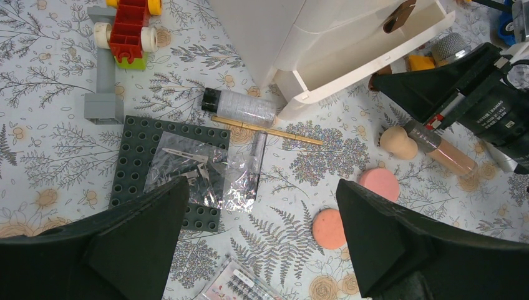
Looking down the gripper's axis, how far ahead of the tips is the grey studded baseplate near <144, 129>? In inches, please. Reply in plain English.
The forward offset of the grey studded baseplate near <144, 129> from the gripper's fingertips along the tool axis is 5.7 in.
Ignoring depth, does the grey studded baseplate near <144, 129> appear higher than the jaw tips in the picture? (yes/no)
Yes.
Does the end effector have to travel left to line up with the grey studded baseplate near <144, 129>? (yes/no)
Yes.
